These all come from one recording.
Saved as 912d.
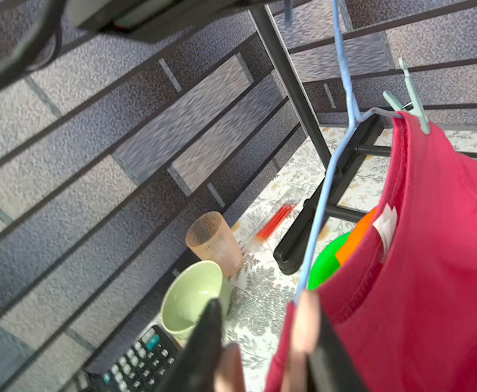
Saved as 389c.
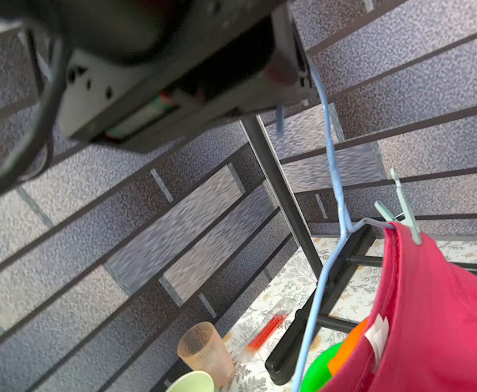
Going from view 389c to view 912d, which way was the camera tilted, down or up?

down

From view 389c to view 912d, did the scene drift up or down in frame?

up

